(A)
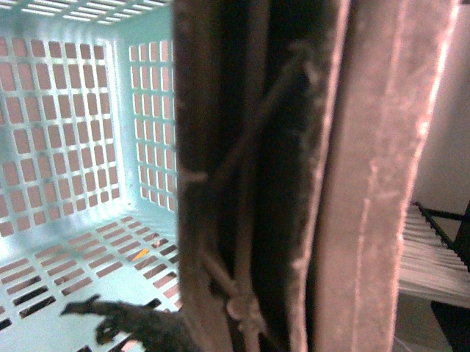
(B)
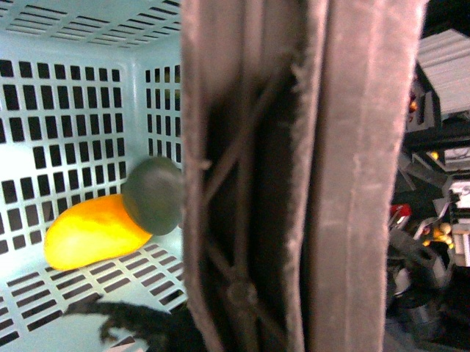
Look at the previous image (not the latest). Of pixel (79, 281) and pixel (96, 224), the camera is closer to pixel (79, 281).
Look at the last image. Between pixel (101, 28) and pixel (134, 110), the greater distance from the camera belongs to pixel (134, 110).
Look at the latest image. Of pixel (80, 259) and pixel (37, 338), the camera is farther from pixel (80, 259).
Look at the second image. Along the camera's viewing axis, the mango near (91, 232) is 27.6 cm out.
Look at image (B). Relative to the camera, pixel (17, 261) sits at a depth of 27.5 cm.
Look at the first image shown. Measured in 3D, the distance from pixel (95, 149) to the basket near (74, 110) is 4.7 cm.
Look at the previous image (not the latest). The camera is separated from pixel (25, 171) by 27.1 cm.
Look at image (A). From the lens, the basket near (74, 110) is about 29.2 cm away.
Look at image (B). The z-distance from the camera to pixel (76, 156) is 29.4 cm.
